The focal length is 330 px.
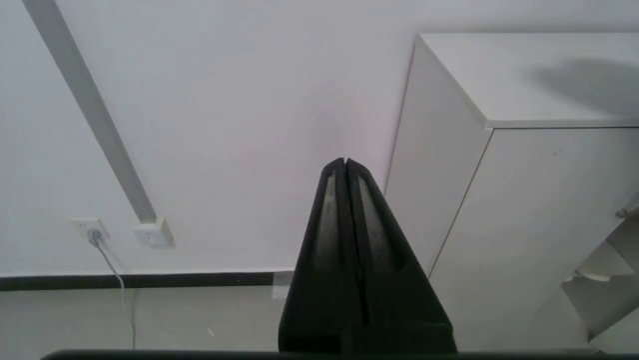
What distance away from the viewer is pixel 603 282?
67.9cm

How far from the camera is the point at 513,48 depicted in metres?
0.410

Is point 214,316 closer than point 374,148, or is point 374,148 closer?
point 374,148

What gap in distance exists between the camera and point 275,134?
58.6 centimetres

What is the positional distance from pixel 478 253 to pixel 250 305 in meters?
0.642

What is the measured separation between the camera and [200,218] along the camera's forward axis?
0.728 metres

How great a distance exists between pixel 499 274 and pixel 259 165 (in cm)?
44.1

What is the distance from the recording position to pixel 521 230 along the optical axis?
394 millimetres

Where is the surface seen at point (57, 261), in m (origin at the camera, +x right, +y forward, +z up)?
(-0.658, 0.824, -0.193)

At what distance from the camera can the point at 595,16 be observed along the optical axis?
48.1 cm

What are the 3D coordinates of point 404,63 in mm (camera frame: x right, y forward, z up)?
(135, 508, 188)

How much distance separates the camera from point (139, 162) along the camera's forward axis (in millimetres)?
615

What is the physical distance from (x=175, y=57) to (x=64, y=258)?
651 millimetres

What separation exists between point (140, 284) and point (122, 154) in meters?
0.459

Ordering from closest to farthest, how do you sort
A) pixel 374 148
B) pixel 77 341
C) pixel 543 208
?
pixel 543 208
pixel 374 148
pixel 77 341

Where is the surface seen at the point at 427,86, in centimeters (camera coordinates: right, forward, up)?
(14.7, 43.9, 13.2)

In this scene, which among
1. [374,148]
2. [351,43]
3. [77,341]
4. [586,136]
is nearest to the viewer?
[586,136]

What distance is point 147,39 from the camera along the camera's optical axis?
46.8 centimetres

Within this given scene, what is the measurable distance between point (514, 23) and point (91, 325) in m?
1.115

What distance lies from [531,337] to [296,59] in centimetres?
76.5

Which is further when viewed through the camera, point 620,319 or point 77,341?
point 77,341

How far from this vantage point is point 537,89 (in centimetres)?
32.6

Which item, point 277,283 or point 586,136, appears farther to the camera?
point 277,283
